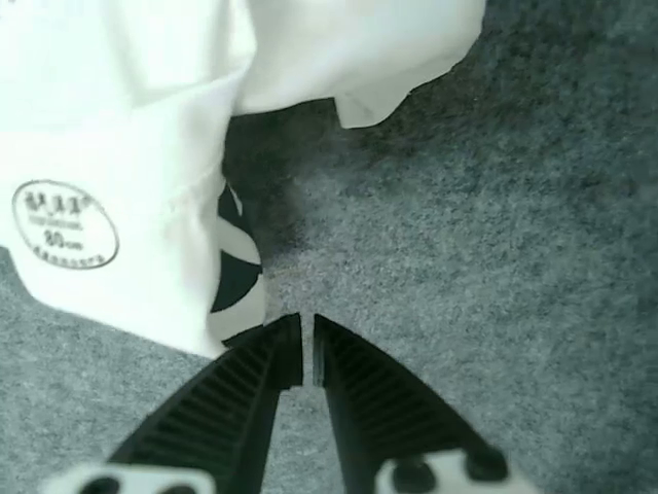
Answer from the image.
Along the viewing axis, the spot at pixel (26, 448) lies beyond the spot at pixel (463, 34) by 94 millimeters.
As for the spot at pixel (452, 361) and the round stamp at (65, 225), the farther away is the spot at pixel (452, 361).
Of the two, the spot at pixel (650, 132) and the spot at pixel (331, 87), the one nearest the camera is the spot at pixel (331, 87).
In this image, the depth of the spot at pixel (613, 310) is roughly 198 millimeters.
